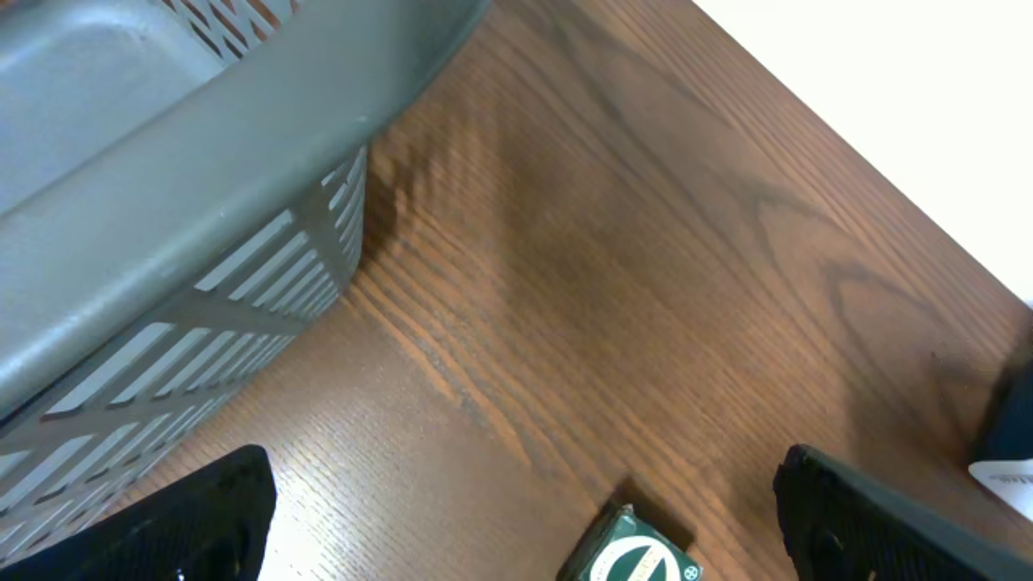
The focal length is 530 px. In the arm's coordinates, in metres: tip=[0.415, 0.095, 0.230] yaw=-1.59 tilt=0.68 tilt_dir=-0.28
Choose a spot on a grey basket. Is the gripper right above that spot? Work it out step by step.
Grey basket: pixel (181, 212)
Spot straight below the gripper: (437, 418)
Error right in the image ≈ -0.055 m
Error up in the image ≈ 0.042 m
Image right, in the arm's axes = (cos(yaw), sin(yaw)) = (cos(-1.59), sin(-1.59)) = (-0.019, -1.000)
Image up, in the arm's axes = (-sin(yaw), cos(yaw)) = (1.000, -0.019)
Move = error right × image right + error up × image up = -0.055 × (-0.019, -1.000) + 0.042 × (1.000, -0.019) = (0.043, 0.054) m
New position = tip + move = (0.415, 0.095) + (0.043, 0.054) = (0.458, 0.149) m
Distance to move = √(0.043² + 0.054²) = 0.069 m
Lined up (within 0.02 m)? 0.069 ≥ 0.02, so no
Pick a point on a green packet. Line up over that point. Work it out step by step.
Green packet: pixel (622, 554)
Spot straight below the gripper: (437, 418)
Error right in the image ≈ 0.108 m
Error up in the image ≈ -0.077 m
Image right, in the arm's axes = (cos(yaw), sin(yaw)) = (cos(-1.59), sin(-1.59)) = (-0.019, -1.000)
Image up, in the arm's axes = (-sin(yaw), cos(yaw)) = (1.000, -0.019)
Move = error right × image right + error up × image up = 0.108 × (-0.019, -1.000) + (-0.077) × (1.000, -0.019) = (-0.079, -0.107) m
New position = tip + move = (0.415, 0.095) + (-0.079, -0.107) = (0.336, -0.012) m
Distance to move = √((-0.079)² + (-0.107)²) = 0.133 m
Lined up before moving (within 0.02 m)? 0.133 ≥ 0.02, so no
